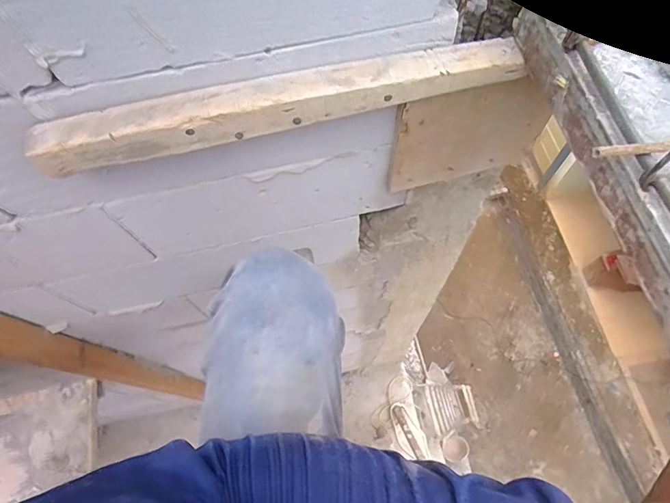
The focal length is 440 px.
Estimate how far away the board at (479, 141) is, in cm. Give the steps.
Endpoints: (393, 149), (551, 111)
Real size ~ 23.8 cm
Size in the image = sqrt((551 - 393)**2 + (149 - 111)**2) = 163 px
Depth = focal length * real size / size in the image = 440 * 23.8 / 163 = 64.2 cm
